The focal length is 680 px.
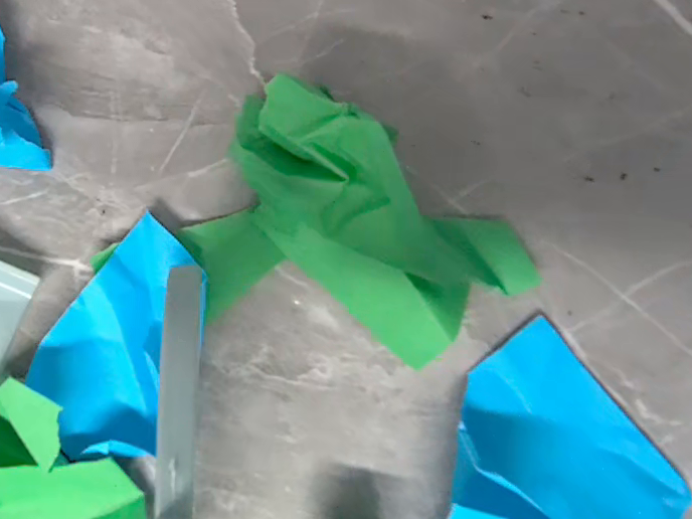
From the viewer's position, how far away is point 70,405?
0.215 meters

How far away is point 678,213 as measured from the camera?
25.6cm

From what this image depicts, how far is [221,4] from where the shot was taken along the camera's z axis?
0.773 ft

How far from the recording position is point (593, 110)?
0.829 ft

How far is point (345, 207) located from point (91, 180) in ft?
0.296

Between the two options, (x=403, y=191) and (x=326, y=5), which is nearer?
(x=403, y=191)

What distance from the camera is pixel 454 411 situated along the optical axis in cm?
24.4

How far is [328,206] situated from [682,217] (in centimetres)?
11.7

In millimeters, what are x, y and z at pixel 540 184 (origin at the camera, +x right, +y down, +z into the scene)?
(60, -24, 250)

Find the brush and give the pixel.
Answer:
(179, 366)

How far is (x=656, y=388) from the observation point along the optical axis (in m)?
0.254

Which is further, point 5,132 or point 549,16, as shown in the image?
point 549,16

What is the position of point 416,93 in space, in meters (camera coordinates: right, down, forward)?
(0.021, -0.054, 0.245)

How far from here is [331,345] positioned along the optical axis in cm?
23.9

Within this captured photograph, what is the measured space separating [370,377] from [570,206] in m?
0.083

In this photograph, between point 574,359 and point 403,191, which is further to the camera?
point 574,359

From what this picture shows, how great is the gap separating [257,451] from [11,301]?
0.326 ft

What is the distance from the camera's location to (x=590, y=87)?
0.253 m
